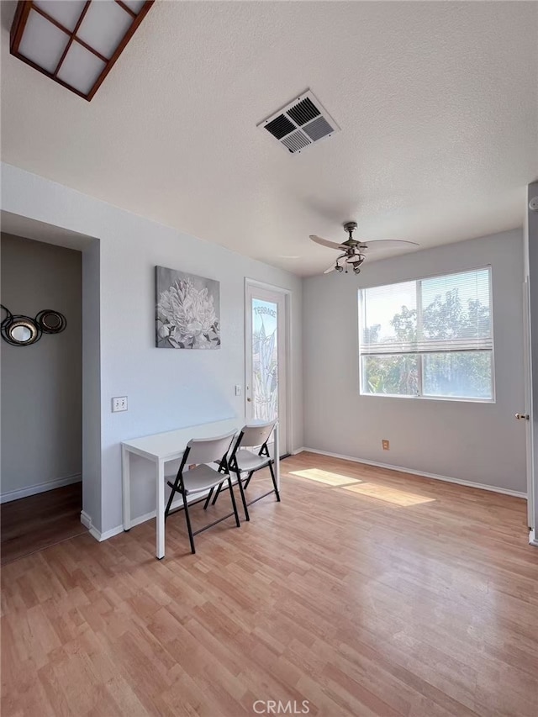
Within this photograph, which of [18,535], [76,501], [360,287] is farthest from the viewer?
[360,287]

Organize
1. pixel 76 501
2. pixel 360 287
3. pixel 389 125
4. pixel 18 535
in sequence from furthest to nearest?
pixel 360 287, pixel 76 501, pixel 18 535, pixel 389 125

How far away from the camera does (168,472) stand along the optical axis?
2.82 m

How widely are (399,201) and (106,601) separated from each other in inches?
136

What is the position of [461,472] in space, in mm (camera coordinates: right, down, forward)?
(2143, 1270, 3391)

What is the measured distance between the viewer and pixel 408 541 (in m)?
2.34

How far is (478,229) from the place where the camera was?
3.10 m

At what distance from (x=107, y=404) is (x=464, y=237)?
388 centimetres

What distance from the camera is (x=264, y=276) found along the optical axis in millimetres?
4055

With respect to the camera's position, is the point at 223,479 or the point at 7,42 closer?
the point at 7,42

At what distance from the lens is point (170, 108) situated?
155cm

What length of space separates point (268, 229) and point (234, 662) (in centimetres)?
312

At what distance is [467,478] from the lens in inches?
132

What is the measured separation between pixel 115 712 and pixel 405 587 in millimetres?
1582

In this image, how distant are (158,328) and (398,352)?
9.40 ft

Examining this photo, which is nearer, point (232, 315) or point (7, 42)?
point (7, 42)

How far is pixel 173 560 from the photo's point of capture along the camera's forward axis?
2.14 meters

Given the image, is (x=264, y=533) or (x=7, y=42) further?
(x=264, y=533)

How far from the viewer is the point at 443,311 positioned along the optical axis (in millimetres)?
3539

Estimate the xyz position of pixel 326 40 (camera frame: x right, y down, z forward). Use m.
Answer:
(0.23, -1.29, 1.23)

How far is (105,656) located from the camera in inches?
56.7

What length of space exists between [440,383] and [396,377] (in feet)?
1.64

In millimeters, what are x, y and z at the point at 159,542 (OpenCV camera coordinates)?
(-772, 1296, 2148)
